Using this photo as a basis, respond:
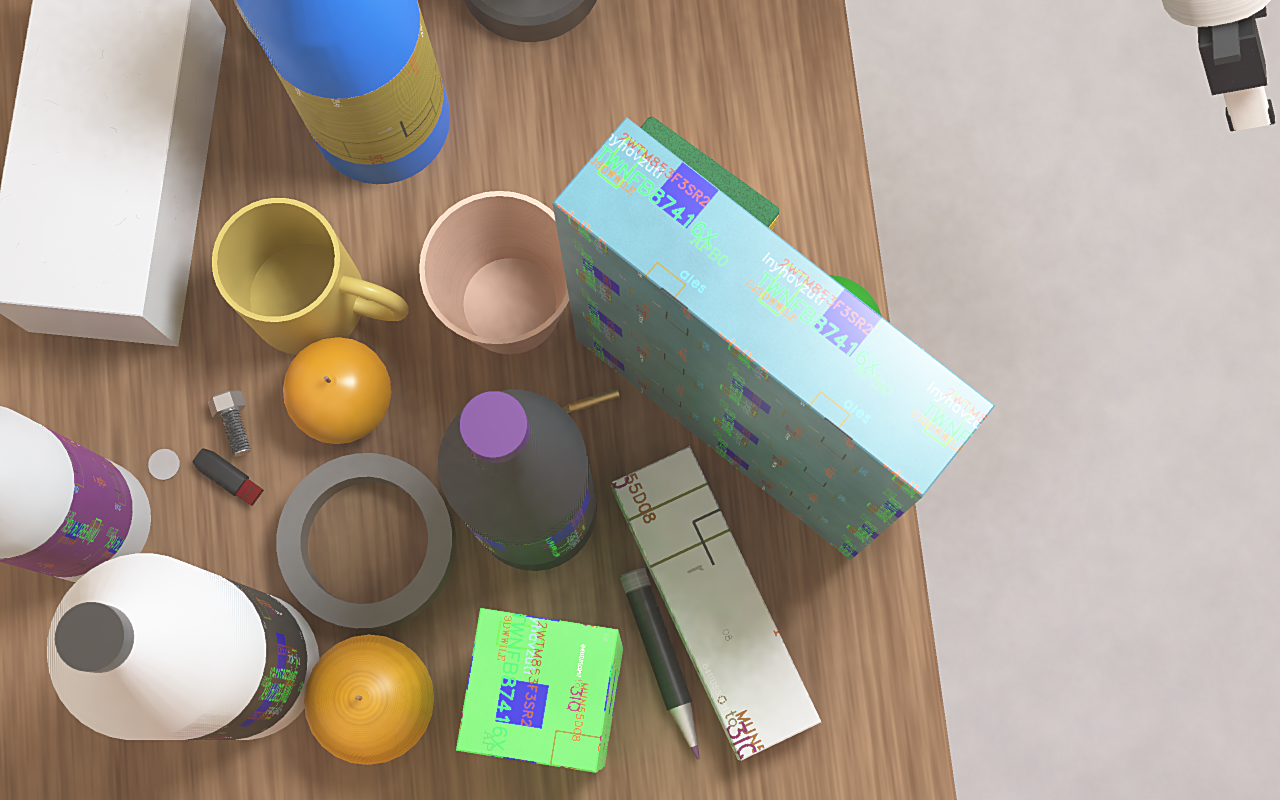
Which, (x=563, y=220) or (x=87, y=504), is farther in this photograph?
(x=87, y=504)

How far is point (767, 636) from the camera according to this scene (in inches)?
41.35

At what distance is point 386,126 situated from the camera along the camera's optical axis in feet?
3.431

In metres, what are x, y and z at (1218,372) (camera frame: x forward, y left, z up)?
(1.839, -0.588, 0.028)

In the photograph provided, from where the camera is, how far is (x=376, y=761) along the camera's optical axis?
3.391 ft

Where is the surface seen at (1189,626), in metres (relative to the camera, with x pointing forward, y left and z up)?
(1.792, -0.544, -0.224)

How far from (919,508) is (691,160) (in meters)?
0.789

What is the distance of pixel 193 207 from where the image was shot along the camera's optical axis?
3.693ft

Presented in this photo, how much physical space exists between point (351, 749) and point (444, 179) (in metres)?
0.359

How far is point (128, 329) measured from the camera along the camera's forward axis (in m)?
1.084

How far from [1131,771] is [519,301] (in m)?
0.949

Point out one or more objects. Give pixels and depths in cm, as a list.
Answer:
- bolt (231, 419): 110.0 cm
- cup (496, 271): 112.7 cm

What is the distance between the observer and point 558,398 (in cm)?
111.6

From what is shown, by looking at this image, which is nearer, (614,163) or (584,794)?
(614,163)

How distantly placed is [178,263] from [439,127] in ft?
0.590

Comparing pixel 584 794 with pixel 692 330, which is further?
pixel 584 794

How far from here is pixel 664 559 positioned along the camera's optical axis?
1.059 m

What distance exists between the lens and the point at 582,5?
3.724 feet
